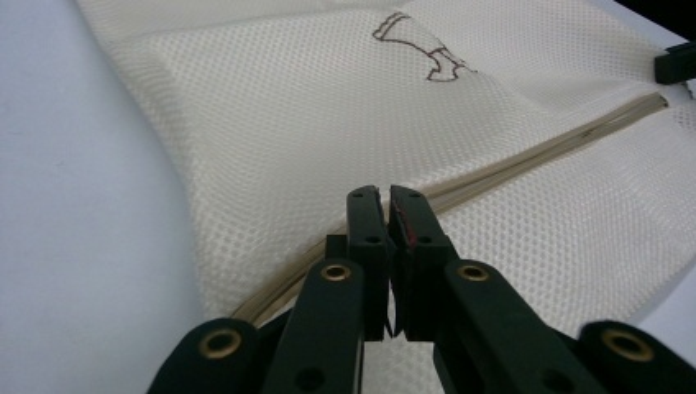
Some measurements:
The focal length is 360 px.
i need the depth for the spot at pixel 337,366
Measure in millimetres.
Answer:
51
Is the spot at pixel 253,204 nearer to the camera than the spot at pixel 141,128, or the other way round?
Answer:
spot at pixel 253,204
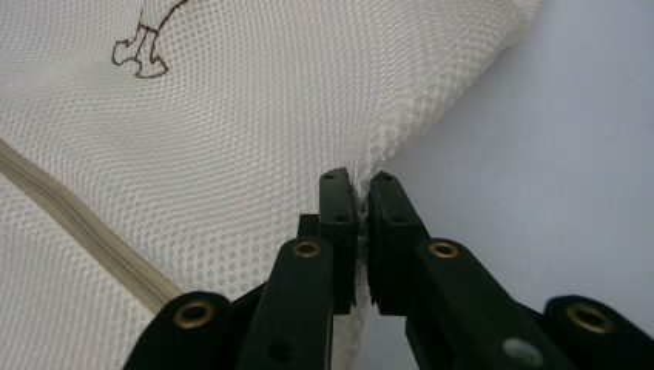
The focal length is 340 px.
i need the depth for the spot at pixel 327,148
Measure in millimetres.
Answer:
153
